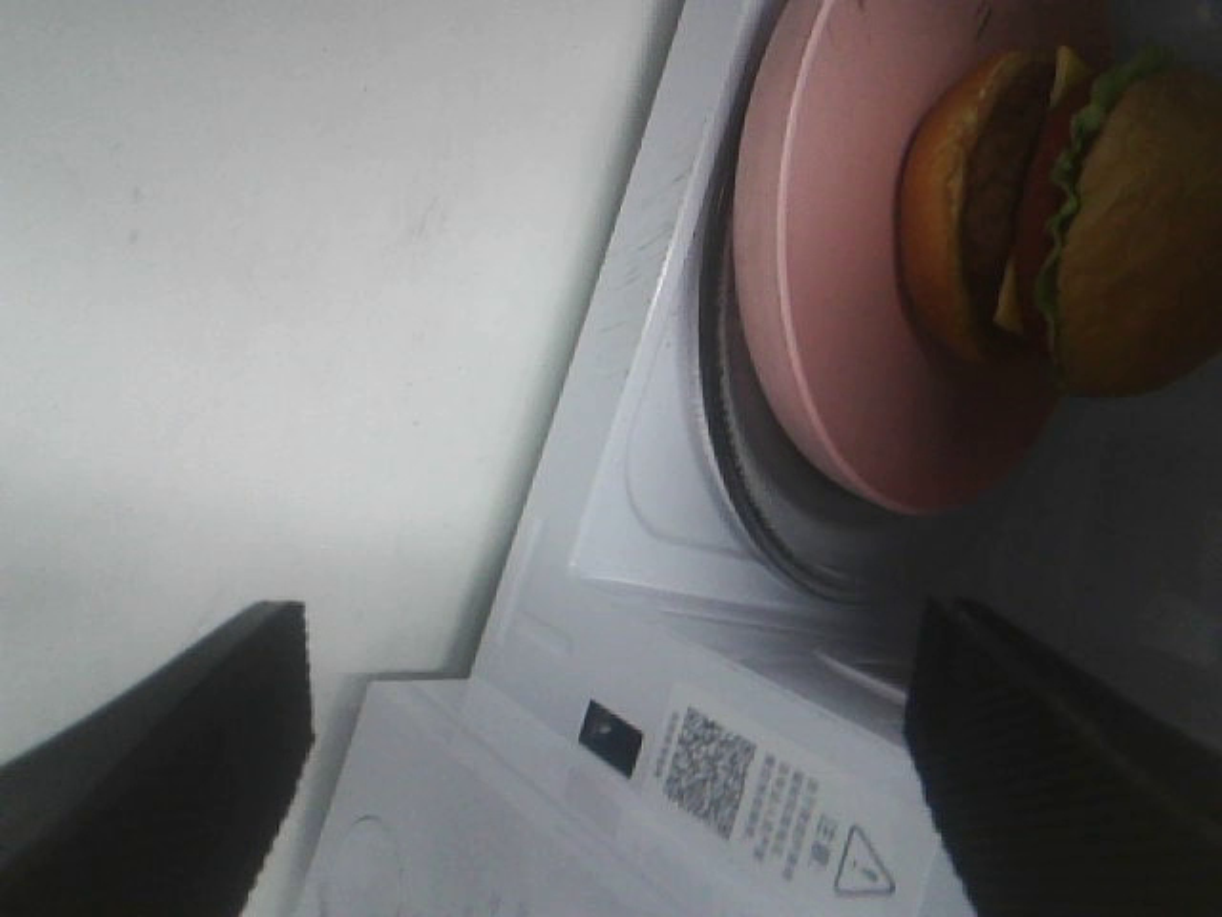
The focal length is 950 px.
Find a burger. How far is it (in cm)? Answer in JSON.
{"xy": [1062, 182], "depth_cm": 28.6}
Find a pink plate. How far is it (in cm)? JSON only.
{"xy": [913, 428], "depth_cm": 33.5}
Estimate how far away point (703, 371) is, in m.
0.29
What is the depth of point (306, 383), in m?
0.27
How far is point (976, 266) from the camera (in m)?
0.31
